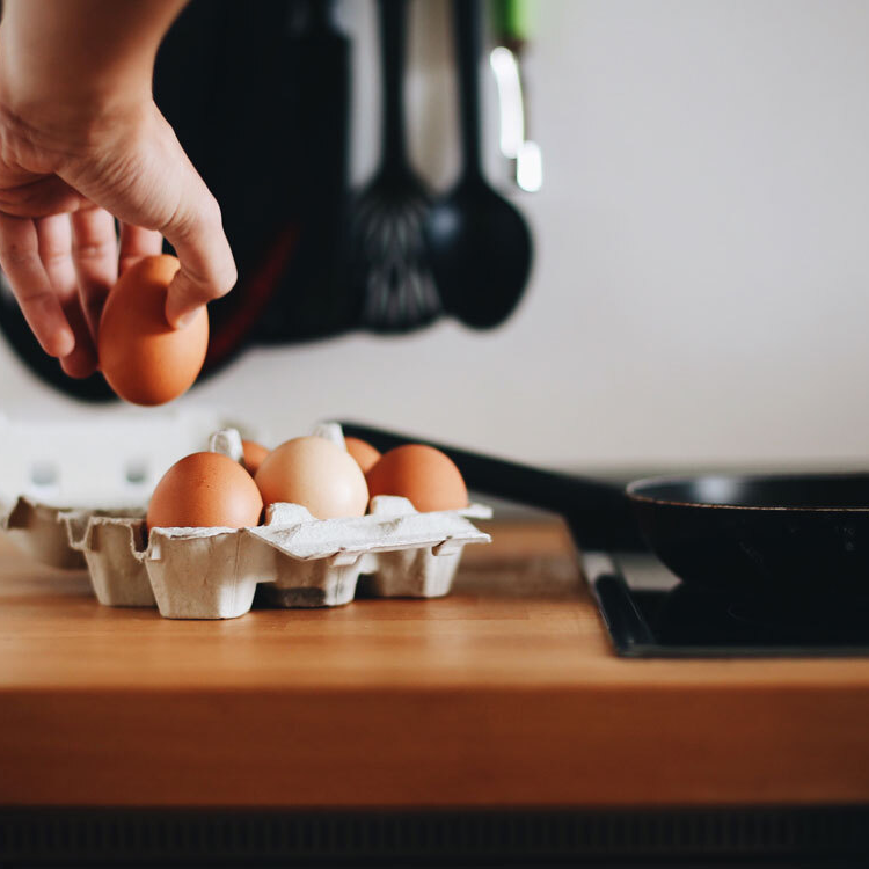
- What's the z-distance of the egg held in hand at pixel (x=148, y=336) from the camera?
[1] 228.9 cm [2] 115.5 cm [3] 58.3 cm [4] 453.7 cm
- [3]
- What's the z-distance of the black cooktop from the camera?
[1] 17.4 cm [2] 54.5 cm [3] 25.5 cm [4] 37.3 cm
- [2]
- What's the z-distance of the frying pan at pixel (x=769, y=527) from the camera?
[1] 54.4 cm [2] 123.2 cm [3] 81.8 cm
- [1]
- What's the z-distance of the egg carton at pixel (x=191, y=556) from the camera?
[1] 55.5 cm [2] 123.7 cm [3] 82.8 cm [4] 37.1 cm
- [1]
